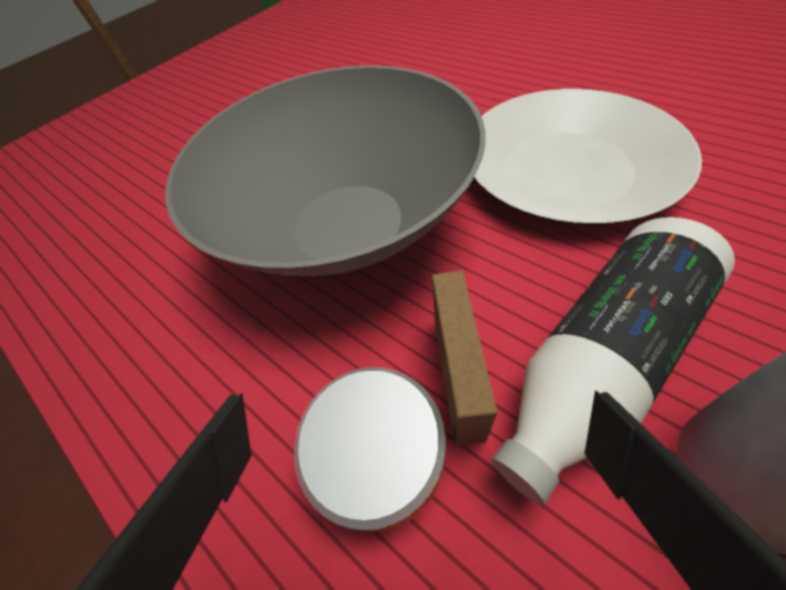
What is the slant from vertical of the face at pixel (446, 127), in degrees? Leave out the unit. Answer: 34
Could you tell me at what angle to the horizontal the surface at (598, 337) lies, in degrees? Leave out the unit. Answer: 16
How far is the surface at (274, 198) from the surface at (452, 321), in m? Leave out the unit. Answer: 0.224
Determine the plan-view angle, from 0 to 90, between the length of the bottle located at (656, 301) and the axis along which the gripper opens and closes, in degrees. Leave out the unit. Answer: 46
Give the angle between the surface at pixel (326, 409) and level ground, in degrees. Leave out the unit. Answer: 0
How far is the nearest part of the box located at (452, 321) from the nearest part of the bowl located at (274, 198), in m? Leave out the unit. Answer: 0.024
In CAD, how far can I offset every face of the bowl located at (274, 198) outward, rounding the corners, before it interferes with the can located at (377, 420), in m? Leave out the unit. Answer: 0.062
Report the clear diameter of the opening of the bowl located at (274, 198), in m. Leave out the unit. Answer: 0.228
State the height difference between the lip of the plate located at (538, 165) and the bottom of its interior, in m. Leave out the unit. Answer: 0.024
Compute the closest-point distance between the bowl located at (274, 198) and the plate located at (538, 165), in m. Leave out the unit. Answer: 0.034
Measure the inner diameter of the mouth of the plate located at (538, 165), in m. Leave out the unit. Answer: 0.191
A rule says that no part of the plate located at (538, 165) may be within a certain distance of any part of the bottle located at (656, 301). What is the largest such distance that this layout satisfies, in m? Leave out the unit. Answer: 0.019
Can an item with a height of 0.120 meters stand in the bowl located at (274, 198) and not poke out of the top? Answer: no
